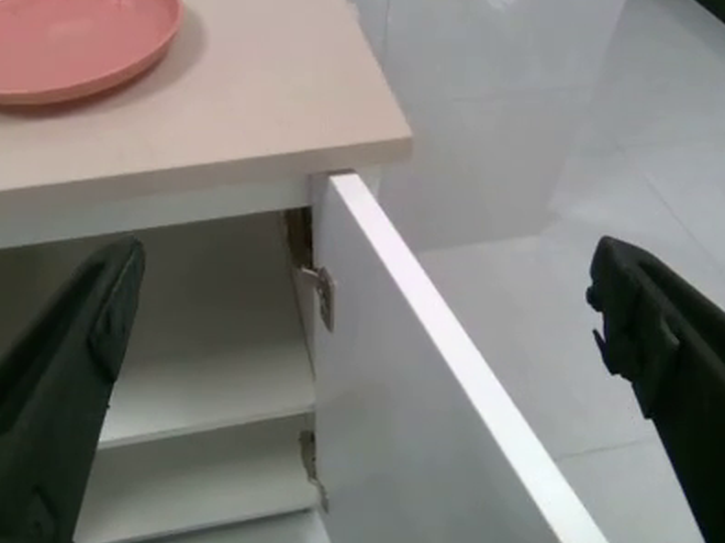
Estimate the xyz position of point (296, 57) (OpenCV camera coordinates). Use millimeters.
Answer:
(-44, -139, 384)

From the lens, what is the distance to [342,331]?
0.421 metres

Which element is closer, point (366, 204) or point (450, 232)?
point (366, 204)

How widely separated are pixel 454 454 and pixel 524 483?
63mm

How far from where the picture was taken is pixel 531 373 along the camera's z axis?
1114 millimetres

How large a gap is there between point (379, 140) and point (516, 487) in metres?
0.191

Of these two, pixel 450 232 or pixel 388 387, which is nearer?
pixel 388 387

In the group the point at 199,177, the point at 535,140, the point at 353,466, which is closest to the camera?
the point at 199,177

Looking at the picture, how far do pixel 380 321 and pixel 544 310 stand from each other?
92.5 cm

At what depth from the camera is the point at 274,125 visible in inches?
13.24

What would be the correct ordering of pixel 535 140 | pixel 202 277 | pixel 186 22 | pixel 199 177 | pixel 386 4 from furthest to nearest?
pixel 535 140
pixel 386 4
pixel 202 277
pixel 186 22
pixel 199 177

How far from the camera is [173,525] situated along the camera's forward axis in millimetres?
792

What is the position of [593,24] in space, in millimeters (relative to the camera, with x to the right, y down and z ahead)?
(394, -425, 1040)

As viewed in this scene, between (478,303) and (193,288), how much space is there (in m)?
0.662

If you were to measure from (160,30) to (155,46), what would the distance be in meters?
0.041

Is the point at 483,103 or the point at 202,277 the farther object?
the point at 483,103

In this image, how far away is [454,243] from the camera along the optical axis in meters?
1.385

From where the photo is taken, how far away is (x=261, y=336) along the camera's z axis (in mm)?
664

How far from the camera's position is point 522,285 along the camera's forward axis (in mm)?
1231

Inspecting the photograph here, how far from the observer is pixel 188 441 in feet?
2.779

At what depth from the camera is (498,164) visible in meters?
1.248

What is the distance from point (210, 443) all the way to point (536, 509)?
0.693 meters

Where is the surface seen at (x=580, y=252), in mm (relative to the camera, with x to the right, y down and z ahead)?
(459, -40, 1290)
